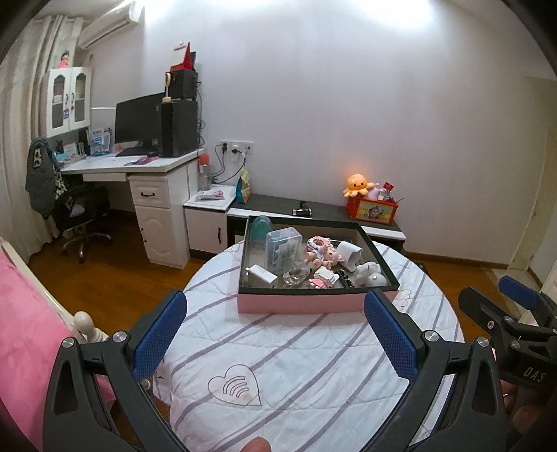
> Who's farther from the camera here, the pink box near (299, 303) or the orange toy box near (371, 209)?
the orange toy box
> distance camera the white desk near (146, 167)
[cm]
roughly 102.5 centimetres
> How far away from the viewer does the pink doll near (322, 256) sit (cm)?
roughly 42.2 centimetres
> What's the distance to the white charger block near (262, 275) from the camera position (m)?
roughly 0.353 metres
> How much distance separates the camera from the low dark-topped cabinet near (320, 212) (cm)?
roughly 140.5 centimetres
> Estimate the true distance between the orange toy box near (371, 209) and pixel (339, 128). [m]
roughly 0.594 metres
